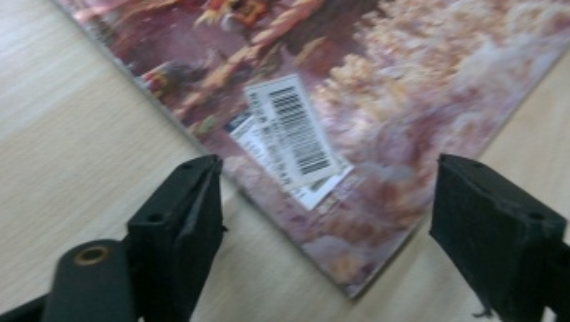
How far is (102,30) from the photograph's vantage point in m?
0.133

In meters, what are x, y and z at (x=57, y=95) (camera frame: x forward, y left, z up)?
(0.130, 0.080, 0.023)

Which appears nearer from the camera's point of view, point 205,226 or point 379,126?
point 205,226

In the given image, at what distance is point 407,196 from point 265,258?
0.153ft

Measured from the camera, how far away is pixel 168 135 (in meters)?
0.124

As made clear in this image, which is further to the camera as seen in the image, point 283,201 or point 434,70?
point 434,70

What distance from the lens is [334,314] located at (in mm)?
101

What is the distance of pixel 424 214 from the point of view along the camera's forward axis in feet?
0.366

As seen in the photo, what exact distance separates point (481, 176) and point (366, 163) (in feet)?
0.126

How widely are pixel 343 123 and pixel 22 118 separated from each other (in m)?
0.109

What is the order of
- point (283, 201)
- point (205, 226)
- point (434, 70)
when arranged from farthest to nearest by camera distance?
point (434, 70) > point (283, 201) > point (205, 226)

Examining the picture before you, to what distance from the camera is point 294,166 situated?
4.39 inches

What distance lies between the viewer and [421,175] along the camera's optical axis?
4.36 inches

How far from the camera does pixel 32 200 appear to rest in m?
0.115

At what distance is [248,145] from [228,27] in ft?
0.164

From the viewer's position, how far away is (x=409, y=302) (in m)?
0.102

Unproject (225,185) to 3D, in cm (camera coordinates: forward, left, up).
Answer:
(11.6, 1.9, -0.8)

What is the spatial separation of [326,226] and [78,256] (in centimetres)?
6.3

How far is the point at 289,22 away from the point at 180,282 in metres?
0.104

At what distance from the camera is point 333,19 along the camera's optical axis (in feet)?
0.450

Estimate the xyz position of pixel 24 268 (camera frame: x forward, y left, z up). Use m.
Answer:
(0.107, 0.074, -0.031)

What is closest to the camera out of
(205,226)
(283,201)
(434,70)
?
(205,226)
